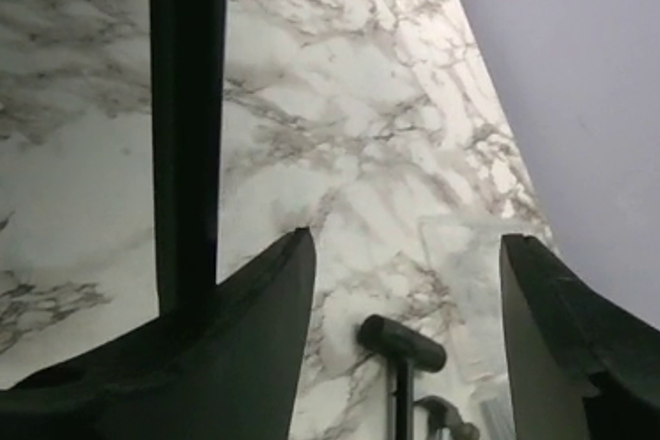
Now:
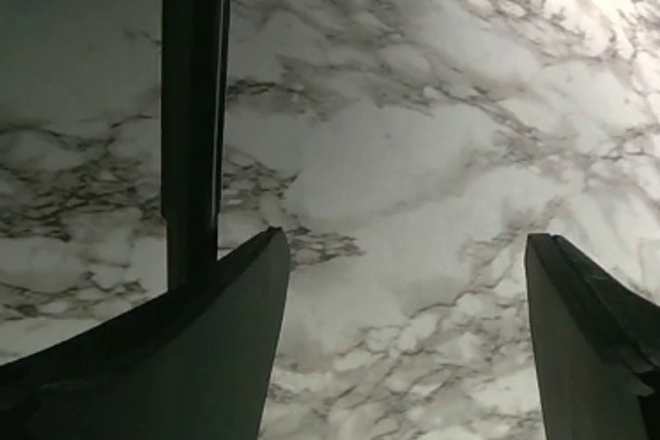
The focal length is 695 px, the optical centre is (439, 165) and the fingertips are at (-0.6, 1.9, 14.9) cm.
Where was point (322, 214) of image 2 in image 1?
[50, 263]
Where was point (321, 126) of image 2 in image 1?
[34, 152]
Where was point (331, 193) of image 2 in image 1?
[58, 234]
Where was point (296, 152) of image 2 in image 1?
[2, 191]
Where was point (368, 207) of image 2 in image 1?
[110, 242]
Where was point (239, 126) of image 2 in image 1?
out of view
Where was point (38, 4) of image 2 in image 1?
out of view
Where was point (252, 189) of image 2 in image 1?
out of view
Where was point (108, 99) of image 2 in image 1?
out of view
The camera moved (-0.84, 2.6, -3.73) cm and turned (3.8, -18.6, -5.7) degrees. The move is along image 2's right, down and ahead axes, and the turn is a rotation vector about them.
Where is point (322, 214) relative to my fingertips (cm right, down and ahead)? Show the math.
Match in image 1: (50, 263)
Lens distortion: small
Without the rotation = (50, 263) rotated by (-3.8, 18.6, 5.7) degrees = (297, 272)
Parallax in y = 272 - 214 = 58 px
Pixels from centre = 272 - 165 = 107 px
Depth = (focal length · move down - pixels from centre · move ahead) / parallax = (695 · 2.6 - 107 · (-3.73)) / 58 = (1807 - (-399.11)) / 58 = 2206.11 / 58 = 38.0 cm
Right of the camera = (x - centre x) · depth / focal length = (322 - 439) · 38.0 / 695 = -6.4 cm
Down from the camera = (y - centre y) · depth / focal length = (214 - 165) · 38.0 / 695 = 2.7 cm
Offset = (right, down, depth) - fingertips = (-6.4, 2.7, 38.0) - (-0.6, 1.9, 14.9) = (-5.8, 0.8, 23.1) cm
Is that point where the fingertips would close? no
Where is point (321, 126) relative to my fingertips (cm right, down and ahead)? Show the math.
Match in image 1: (34, 152)
Lens distortion: small
Without the rotation = (34, 152) rotated by (-3.8, 18.6, 5.7) degrees = (296, 172)
Parallax in y = 172 - 126 = 46 px
Pixels from centre = 172 - 165 = 7 px
Depth = (focal length · move down - pixels from centre · move ahead) / parallax = (695 · 2.6 - 7 · (-3.73)) / 46 = (1807 - (-26.11)) / 46 = 1833.11 / 46 = 39.9 cm
Right of the camera = (x - centre x) · depth / focal length = (321 - 439) · 39.9 / 695 = -6.8 cm
Down from the camera = (y - centre y) · depth / focal length = (126 - 165) · 39.9 / 695 = -2.2 cm
Offset = (right, down, depth) - fingertips = (-6.8, -2.2, 39.9) - (-0.6, 1.9, 14.9) = (-6.2, -4.1, 25.0) cm
Is that point where the fingertips would close? no
